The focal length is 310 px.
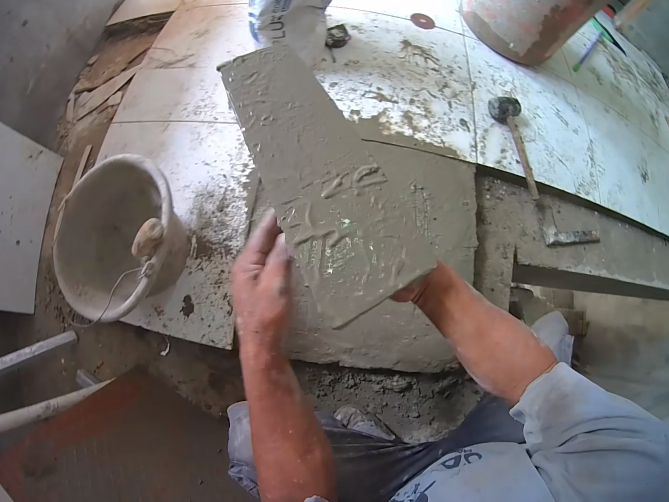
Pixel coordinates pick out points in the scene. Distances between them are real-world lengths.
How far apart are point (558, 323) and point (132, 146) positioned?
1126 mm

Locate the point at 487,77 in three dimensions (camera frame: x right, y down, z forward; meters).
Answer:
(0.463, -0.533, 0.746)

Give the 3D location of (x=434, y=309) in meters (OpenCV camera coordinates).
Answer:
(0.110, 0.064, 0.321)

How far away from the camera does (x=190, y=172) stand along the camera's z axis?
25.13 inches

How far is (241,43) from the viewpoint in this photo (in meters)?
0.706

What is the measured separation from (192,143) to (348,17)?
0.608 meters

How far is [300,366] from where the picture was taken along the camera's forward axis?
24.50 inches

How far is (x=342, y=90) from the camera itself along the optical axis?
69.5cm

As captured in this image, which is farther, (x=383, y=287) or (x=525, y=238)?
(x=525, y=238)

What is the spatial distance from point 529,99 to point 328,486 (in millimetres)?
1091

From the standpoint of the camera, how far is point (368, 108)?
68.8 cm

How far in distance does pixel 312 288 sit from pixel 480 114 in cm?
73.9

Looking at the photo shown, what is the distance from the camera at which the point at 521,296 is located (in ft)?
3.122

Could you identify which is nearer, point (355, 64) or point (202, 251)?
point (202, 251)

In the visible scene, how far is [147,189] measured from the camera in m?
0.518

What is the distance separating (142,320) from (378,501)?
58.6 centimetres

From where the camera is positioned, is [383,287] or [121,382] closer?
[383,287]

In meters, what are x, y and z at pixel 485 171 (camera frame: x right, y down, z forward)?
(0.389, -0.205, 0.709)

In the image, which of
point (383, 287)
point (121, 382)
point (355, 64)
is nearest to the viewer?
point (383, 287)

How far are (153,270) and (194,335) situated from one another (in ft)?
0.764

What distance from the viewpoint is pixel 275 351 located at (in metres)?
0.274

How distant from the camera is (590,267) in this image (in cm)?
72.4

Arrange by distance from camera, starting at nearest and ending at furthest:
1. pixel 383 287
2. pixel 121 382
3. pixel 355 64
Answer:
pixel 383 287 → pixel 121 382 → pixel 355 64
